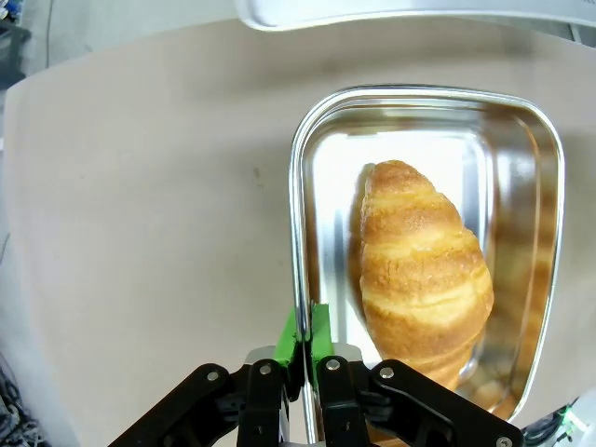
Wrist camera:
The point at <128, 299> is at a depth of 33 cm.
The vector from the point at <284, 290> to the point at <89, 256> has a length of 22 cm.
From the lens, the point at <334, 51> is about 32 cm away.
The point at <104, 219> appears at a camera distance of 32 cm.
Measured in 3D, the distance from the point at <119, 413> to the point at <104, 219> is 24 cm.
